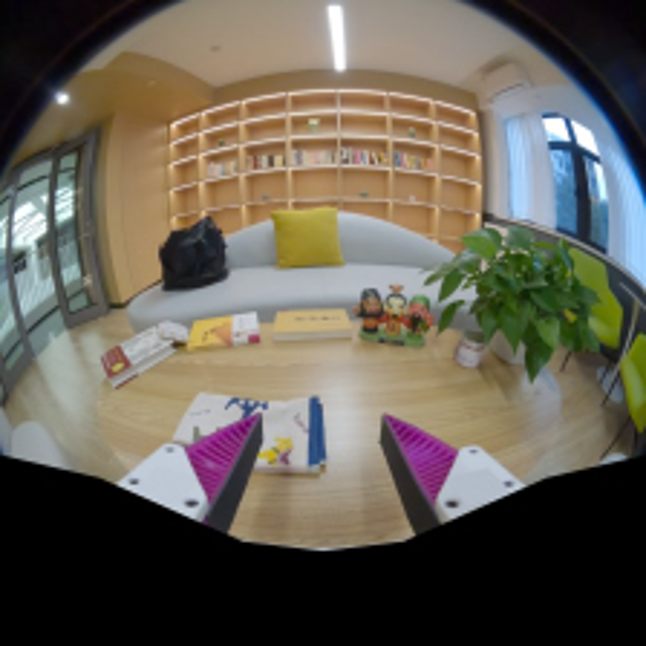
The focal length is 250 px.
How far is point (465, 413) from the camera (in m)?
0.401
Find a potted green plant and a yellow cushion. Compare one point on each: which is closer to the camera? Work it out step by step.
Potted green plant: pixel (529, 289), depth ~ 35.9 cm
Yellow cushion: pixel (304, 237), depth ~ 143.0 cm
Depths: 35.9 < 143.0
Closer: potted green plant
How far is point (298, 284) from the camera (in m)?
1.188
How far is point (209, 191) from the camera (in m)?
2.625
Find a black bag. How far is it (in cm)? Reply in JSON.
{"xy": [197, 258], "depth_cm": 111.3}
